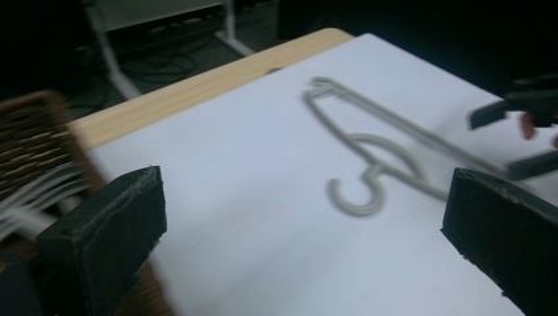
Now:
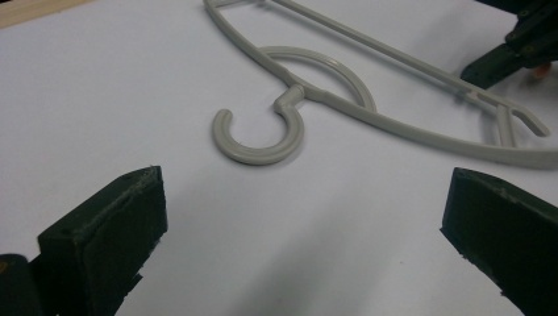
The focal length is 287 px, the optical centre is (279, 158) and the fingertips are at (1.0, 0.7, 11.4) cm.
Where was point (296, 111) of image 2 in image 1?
[379, 181]
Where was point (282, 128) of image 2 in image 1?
[370, 192]
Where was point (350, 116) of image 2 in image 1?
[413, 186]
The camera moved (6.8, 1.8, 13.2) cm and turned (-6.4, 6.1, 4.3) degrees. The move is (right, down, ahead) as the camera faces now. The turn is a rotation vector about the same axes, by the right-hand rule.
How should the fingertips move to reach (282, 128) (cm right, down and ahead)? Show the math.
Same point in image 1: (370, 192)
Lens distortion: small
With the camera's turn undone = (370, 192) rotated by (6.4, -6.1, -4.3) degrees = (338, 154)
Disparity in x = 338 - 282 = 56 px
Pixels from centre = 338 - 279 = 59 px
Depth = (focal length × move right - pixels from centre × move ahead) / disparity = (287 × 6.8 - 59 × 13.2) / 56 = (1951.6 - 778.8) / 56 = 1172.8 / 56 = 20.9 cm
Right of the camera = (x - centre x) × depth / focal length = (282 - 279) × 20.9 / 287 = 0.2 cm
Down from the camera = (y - centre y) × depth / focal length = (128 - 158) × 20.9 / 287 = -2.2 cm
Offset = (right, down, depth) - fingertips = (0.2, -2.2, 20.9) - (1.0, 0.7, 11.4) = (-0.8, -2.9, 9.5) cm
If I closed now, would that point be between the fingertips? no
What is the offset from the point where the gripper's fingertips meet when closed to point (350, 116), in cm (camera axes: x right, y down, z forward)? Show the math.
Same point in image 1: (413, 186)
Lens distortion: small
With the camera's turn undone = (413, 186) rotated by (6.4, -6.1, -4.3) degrees = (378, 145)
Disparity in y = 145 - 116 = 29 px
Pixels from centre = 145 - 158 = -13 px
Depth = (focal length × move down - pixels from centre × move ahead) / disparity = (287 × 1.8 - (-13) × 13.2) / 29 = (516.6 - (-171.6)) / 29 = 688.2 / 29 = 23.7 cm
Right of the camera = (x - centre x) × depth / focal length = (350 - 279) × 23.7 / 287 = 5.9 cm
Down from the camera = (y - centre y) × depth / focal length = (116 - 158) × 23.7 / 287 = -3.5 cm
Offset = (right, down, depth) - fingertips = (5.9, -3.5, 23.7) - (1.0, 0.7, 11.4) = (4.9, -4.2, 12.3) cm
If I closed now, would that point be between the fingertips? no
